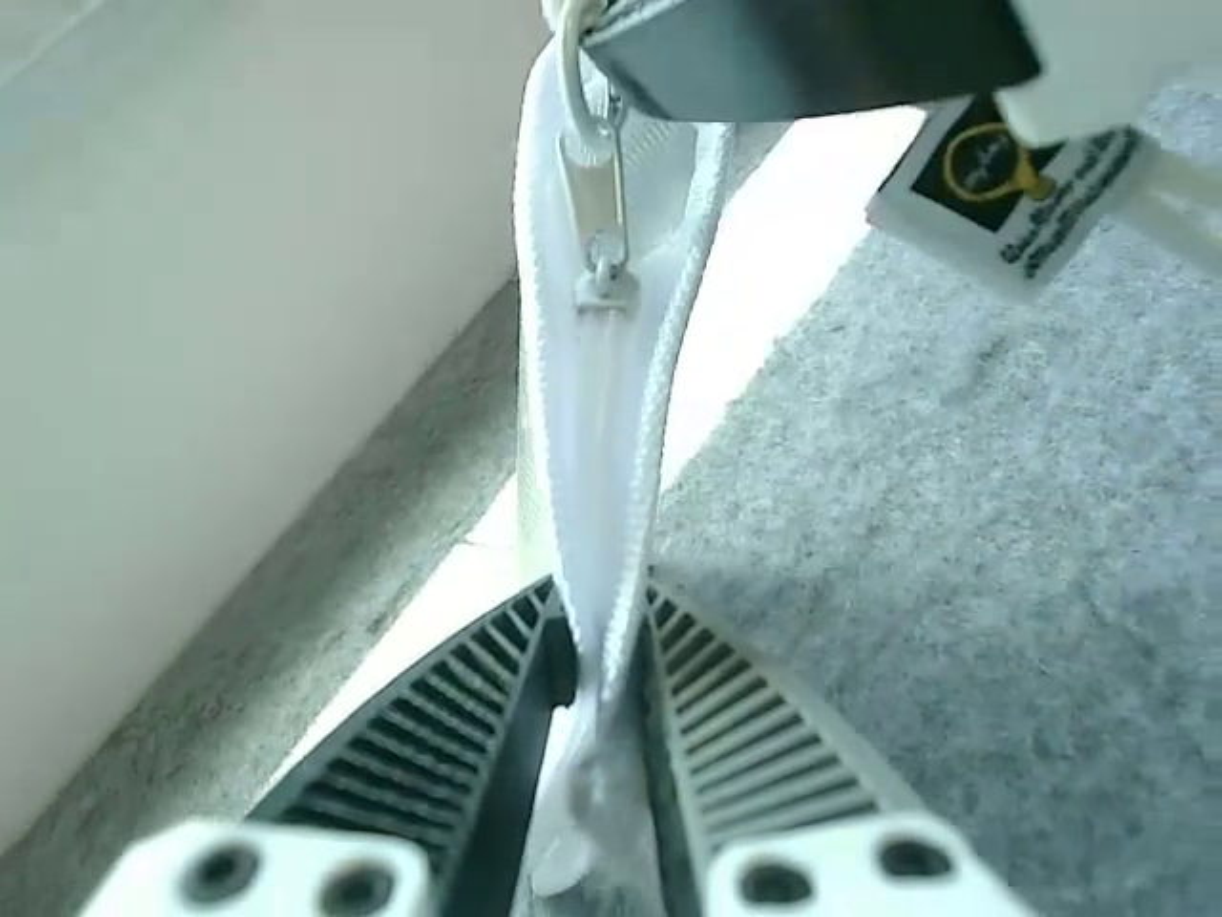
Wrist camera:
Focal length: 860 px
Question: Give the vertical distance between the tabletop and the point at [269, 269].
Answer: It's 9.9 cm up.

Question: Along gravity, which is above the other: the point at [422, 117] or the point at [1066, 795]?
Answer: It's the point at [422, 117].

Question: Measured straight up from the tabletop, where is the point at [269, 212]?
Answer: Its height is 11.9 cm.

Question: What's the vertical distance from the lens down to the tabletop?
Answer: The camera is at 22.6 cm.

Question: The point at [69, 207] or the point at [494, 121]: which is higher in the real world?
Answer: It's the point at [69, 207].

